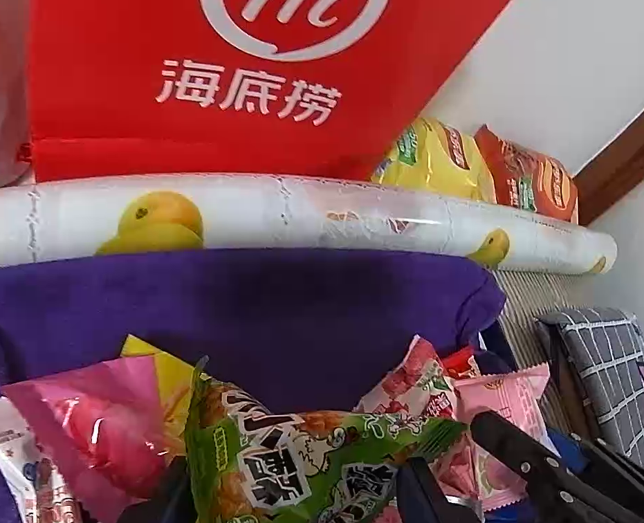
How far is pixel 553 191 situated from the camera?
0.469 meters

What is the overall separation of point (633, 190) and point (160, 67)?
0.674m

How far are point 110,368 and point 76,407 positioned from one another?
0.080 feet

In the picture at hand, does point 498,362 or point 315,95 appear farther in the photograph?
point 498,362

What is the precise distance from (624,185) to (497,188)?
0.313 meters

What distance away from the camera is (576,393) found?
31.9 cm

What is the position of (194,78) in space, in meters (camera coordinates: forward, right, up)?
(0.193, -0.061, 0.094)

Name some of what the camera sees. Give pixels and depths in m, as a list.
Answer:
- fruit-printed roll (167, 222): 0.186 m
- green snack packet (298, 479): 0.097 m
- purple cloth (203, 306): 0.211 m
- red Hi paper bag (251, 16): 0.170 m

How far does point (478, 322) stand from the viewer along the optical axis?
0.905ft

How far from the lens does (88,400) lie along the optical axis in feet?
0.380

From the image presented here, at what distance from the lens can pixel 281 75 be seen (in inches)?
8.08

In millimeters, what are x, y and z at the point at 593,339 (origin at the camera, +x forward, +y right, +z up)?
(353, 270, -61)

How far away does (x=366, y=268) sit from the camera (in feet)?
0.844

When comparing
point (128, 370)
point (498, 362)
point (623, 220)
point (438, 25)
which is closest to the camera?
point (128, 370)

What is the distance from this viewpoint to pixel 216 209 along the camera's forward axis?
19.9cm

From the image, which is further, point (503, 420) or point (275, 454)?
point (503, 420)

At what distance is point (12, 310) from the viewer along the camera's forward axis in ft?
0.509

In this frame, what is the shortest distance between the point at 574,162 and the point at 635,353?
1.003 ft
